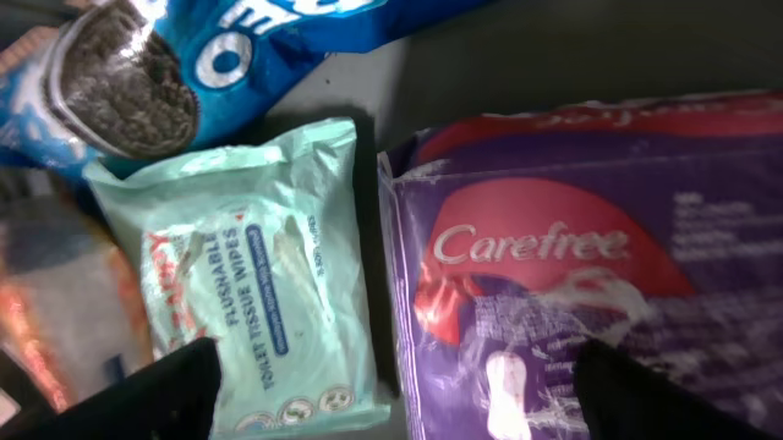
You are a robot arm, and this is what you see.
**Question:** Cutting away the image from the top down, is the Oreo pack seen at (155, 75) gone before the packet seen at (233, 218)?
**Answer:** Yes

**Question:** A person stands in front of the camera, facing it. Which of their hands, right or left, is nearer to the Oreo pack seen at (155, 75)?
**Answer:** Right

